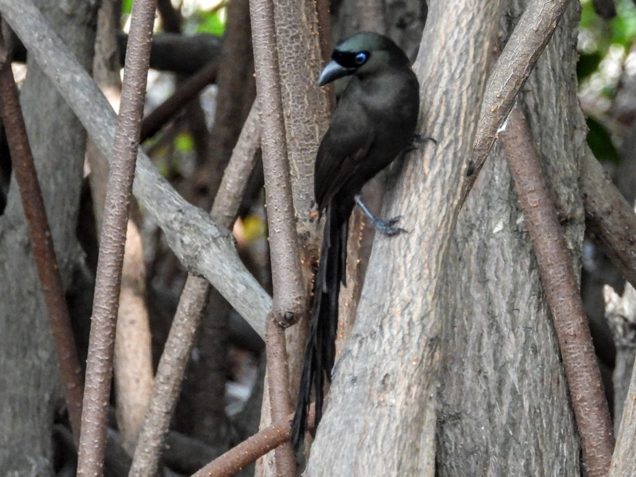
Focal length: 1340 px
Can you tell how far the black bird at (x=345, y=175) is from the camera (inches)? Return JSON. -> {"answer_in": 39}
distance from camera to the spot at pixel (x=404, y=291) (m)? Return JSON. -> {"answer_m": 0.82}
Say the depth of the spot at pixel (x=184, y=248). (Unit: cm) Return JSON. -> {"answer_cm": 102}
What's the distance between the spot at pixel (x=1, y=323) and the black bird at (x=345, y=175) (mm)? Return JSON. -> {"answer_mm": 426}
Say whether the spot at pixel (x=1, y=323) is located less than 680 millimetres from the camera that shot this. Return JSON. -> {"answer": false}
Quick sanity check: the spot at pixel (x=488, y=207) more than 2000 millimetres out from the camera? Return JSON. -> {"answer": false}
